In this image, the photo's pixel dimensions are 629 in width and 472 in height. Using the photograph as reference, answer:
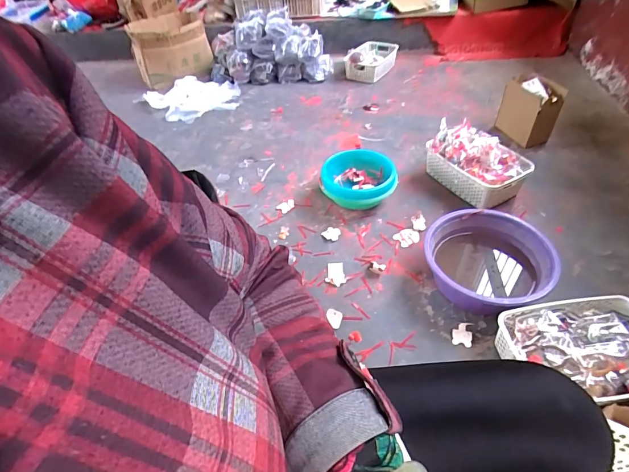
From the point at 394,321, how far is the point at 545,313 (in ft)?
1.025

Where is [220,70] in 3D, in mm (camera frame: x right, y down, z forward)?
(-548, -972, 2149)

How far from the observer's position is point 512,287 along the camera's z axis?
3.407 feet

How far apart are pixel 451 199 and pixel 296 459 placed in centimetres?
110.9

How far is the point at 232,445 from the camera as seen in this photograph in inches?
6.80

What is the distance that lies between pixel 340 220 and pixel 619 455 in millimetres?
793

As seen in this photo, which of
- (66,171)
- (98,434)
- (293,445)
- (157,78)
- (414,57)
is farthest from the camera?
(157,78)

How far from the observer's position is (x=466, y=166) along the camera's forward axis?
1091mm

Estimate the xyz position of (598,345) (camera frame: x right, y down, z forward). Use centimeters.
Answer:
(53.8, 20.7, 69.5)

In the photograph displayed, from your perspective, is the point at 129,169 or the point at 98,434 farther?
the point at 129,169

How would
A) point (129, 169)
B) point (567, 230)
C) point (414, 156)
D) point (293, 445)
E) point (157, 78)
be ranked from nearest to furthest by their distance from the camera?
point (129, 169), point (293, 445), point (567, 230), point (414, 156), point (157, 78)

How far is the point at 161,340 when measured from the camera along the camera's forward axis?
0.555 ft

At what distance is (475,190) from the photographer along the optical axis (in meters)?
1.084

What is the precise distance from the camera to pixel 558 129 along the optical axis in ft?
4.523

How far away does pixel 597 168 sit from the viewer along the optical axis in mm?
1223

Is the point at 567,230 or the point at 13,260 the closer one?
the point at 13,260

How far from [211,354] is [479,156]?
1.078 metres

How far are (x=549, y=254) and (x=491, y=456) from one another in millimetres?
658

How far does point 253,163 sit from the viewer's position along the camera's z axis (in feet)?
4.679

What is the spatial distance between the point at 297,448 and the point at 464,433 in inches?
7.92

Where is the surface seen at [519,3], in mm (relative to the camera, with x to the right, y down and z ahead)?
(997, -1130, 1783)

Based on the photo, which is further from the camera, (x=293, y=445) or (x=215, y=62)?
(x=215, y=62)

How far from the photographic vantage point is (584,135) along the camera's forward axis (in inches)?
52.96
